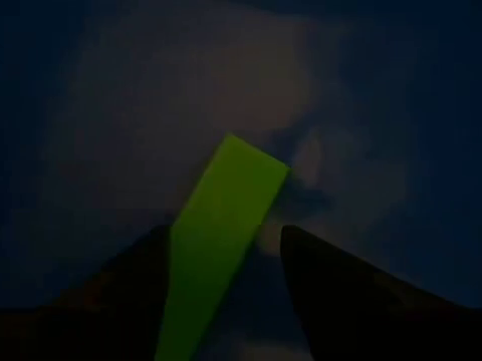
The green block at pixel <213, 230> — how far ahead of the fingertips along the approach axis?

0.9 cm.

